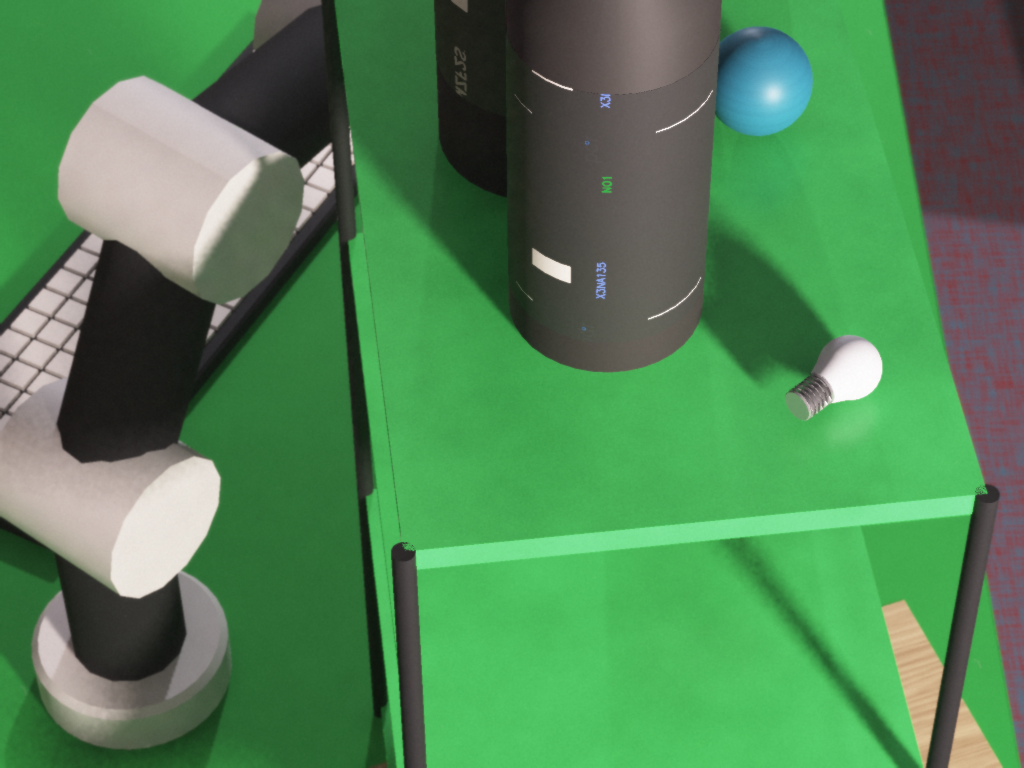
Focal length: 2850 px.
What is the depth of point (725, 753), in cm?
108.6
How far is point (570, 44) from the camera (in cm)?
86.9
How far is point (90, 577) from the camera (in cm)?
145.3
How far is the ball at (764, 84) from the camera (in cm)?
102.9
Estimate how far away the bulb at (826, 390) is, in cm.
95.9
